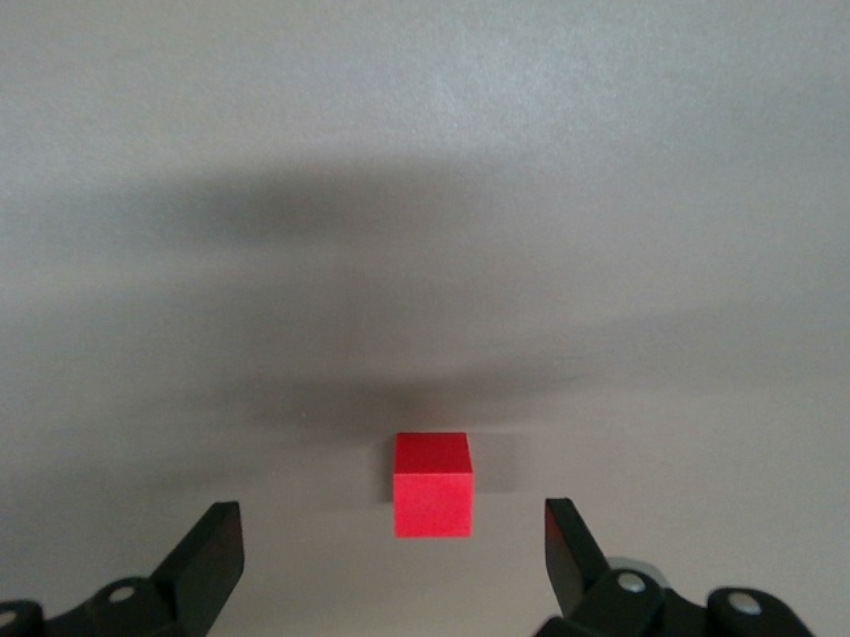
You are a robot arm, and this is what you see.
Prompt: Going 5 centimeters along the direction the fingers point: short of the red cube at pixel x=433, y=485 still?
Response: yes

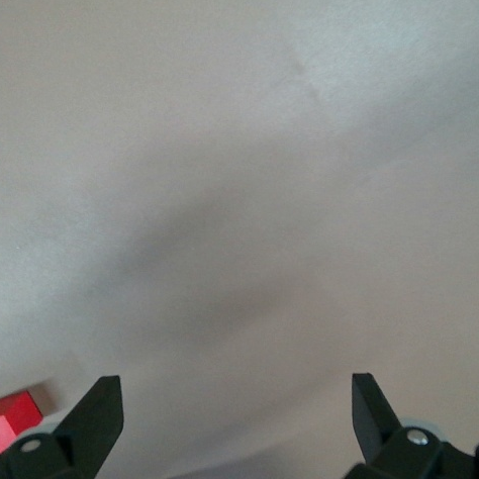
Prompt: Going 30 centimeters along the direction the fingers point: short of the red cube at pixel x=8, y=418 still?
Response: no

